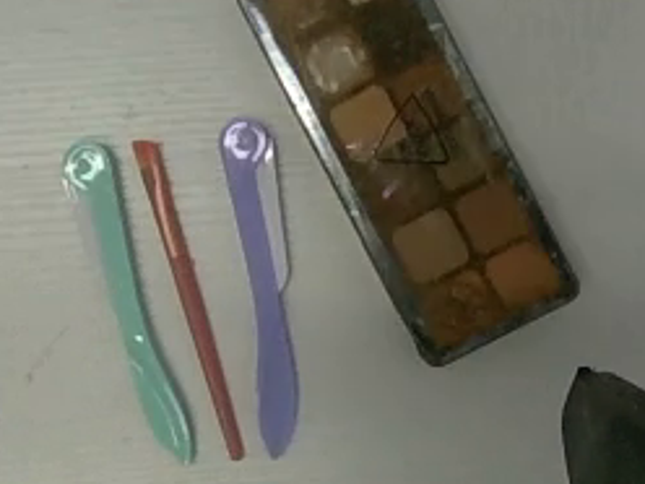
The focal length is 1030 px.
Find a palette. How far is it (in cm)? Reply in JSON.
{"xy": [349, 29], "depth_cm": 30.7}
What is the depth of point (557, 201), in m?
0.313
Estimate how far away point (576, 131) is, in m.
0.311
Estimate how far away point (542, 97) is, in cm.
31.1
